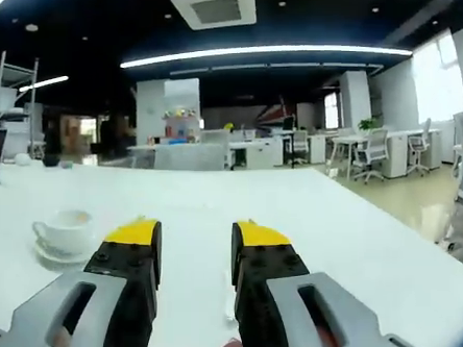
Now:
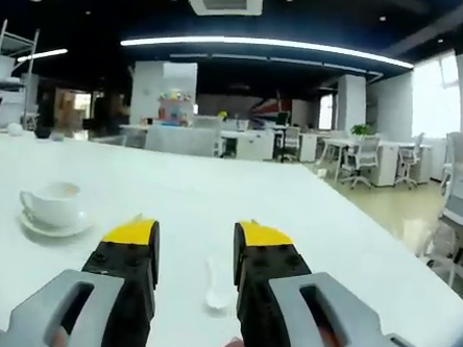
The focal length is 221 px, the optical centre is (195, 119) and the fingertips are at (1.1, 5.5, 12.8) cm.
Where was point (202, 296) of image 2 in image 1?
[220, 310]
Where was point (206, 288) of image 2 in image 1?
[223, 301]
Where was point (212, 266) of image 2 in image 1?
[227, 279]
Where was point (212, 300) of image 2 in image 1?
[229, 314]
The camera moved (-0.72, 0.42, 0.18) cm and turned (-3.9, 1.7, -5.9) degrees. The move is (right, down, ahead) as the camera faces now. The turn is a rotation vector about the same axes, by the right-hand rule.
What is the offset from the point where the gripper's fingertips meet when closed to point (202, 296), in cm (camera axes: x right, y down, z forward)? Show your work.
Same point in image 1: (220, 310)
Lens distortion: too large to triangulate
Depth ≈ 20.6 cm
Right of the camera ≈ 0.9 cm
Down from the camera ≈ 21.7 cm
From the fingertips = (right, down, depth) - fingertips = (0.9, 21.7, 20.6) - (1.1, 5.5, 12.8) = (-0.2, 16.2, 7.8) cm
Would closing now pinch that exact spot? no
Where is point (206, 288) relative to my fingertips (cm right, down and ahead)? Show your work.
Same point in image 1: (223, 301)
Lens distortion: too large to triangulate
Depth ≈ 22.3 cm
Right of the camera ≈ 1.4 cm
Down from the camera ≈ 21.7 cm
From the fingertips = (right, down, depth) - fingertips = (1.4, 21.7, 22.3) - (1.1, 5.5, 12.8) = (0.3, 16.2, 9.5) cm
Would closing now pinch that exact spot? no
